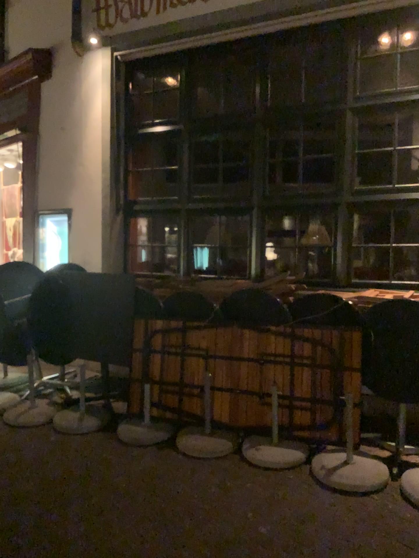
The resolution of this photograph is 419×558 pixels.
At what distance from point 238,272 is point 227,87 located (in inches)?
72.1

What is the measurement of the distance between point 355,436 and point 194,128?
326 cm

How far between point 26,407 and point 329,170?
333 cm

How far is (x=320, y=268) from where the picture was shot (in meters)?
4.64

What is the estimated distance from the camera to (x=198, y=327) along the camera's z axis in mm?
3580

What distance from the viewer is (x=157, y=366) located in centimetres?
369

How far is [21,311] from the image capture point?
14.5ft

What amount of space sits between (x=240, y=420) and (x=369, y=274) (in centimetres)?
173

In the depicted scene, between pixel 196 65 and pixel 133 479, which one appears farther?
pixel 196 65

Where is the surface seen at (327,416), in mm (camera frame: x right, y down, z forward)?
(808, 977, 3191)

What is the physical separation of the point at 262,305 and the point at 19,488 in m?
1.98

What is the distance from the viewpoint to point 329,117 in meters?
4.19

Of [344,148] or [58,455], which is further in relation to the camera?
[344,148]

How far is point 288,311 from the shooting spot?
133 inches

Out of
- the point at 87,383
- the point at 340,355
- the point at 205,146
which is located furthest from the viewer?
the point at 205,146

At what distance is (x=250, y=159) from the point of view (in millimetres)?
4539

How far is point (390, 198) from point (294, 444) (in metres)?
2.19

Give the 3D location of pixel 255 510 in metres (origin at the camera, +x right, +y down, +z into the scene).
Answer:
(0.25, 1.29, 2.56)

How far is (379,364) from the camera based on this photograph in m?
3.13

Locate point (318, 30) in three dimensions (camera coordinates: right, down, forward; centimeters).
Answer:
(98, -216, 418)

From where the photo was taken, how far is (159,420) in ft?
11.8

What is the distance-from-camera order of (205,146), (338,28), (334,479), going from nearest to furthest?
(334,479), (338,28), (205,146)

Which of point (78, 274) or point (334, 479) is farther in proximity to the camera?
point (78, 274)
